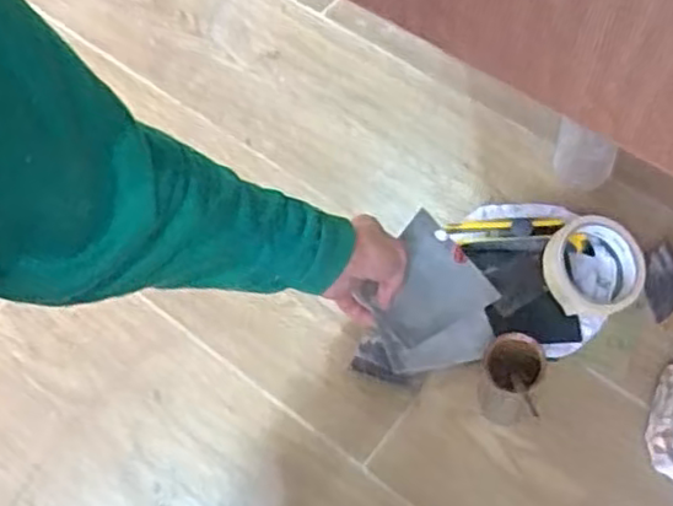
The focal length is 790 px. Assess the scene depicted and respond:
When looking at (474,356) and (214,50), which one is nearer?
(474,356)

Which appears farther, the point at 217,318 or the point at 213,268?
the point at 217,318

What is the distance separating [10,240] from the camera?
378 mm

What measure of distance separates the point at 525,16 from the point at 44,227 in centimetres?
30.7

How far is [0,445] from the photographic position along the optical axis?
0.74 metres

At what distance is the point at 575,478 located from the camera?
0.68 meters

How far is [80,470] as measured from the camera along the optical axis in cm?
72.7

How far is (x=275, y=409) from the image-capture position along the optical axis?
74.0cm

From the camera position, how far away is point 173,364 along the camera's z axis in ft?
2.56

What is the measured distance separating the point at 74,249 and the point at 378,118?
52.2 centimetres

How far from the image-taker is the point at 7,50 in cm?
34.0

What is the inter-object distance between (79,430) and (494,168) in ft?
1.62

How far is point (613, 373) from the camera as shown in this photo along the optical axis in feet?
2.38

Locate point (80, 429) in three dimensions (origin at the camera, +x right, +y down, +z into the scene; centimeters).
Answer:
(-23.6, 16.4, 75.2)

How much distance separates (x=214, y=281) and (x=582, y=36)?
45.2cm

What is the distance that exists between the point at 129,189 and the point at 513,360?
360 mm

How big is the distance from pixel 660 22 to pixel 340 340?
0.66m

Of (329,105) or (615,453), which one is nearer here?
(615,453)

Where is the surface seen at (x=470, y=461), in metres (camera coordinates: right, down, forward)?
(0.120, 0.186, 0.697)

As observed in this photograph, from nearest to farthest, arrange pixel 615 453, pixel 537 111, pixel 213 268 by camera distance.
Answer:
pixel 213 268, pixel 615 453, pixel 537 111

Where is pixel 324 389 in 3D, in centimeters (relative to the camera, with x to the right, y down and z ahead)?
(-1.1, 13.0, 75.1)

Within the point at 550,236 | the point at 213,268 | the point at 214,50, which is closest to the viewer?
the point at 213,268

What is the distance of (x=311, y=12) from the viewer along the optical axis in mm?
1002
